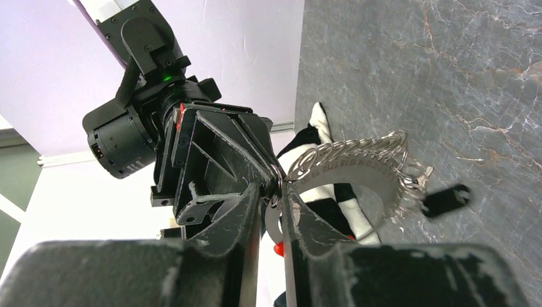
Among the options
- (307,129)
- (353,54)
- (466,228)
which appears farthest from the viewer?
(307,129)

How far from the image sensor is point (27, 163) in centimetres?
124.2

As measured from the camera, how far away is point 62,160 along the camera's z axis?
1021mm

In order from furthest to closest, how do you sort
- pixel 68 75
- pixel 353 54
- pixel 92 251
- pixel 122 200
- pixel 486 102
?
pixel 122 200 → pixel 68 75 → pixel 353 54 → pixel 486 102 → pixel 92 251

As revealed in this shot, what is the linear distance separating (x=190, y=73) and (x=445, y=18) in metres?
0.736

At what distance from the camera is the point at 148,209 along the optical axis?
91.6 centimetres

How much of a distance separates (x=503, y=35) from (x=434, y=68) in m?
0.085

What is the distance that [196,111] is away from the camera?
0.619 feet

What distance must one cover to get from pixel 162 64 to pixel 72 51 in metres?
0.688

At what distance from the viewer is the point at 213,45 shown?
816mm

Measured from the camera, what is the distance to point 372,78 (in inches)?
18.27

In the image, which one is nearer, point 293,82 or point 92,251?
point 92,251

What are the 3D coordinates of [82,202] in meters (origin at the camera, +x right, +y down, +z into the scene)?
(-0.661, 0.164, 0.936)

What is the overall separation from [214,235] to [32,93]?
3.453 feet

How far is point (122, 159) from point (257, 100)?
0.768 meters

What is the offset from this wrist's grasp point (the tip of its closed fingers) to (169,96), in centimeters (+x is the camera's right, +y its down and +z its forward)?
(-10.2, -7.5, 12.3)

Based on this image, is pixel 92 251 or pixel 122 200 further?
pixel 122 200

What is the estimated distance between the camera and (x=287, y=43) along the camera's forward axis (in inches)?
33.66

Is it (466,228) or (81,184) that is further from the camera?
(81,184)

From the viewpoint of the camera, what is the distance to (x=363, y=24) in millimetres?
462

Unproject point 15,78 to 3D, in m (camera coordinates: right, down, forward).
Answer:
(-0.743, -0.216, 0.784)

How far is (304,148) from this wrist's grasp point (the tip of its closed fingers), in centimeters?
51.6

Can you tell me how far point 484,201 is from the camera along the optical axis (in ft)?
0.943

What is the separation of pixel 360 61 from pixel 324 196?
0.282 meters

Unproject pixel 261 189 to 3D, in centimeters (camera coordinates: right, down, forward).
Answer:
(-0.8, 1.9, 14.9)

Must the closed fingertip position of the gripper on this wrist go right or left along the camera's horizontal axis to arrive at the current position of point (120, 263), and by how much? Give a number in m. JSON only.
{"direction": "left", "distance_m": 0.016}

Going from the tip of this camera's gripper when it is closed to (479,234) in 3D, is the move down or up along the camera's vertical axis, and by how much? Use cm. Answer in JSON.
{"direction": "down", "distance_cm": 6.9}
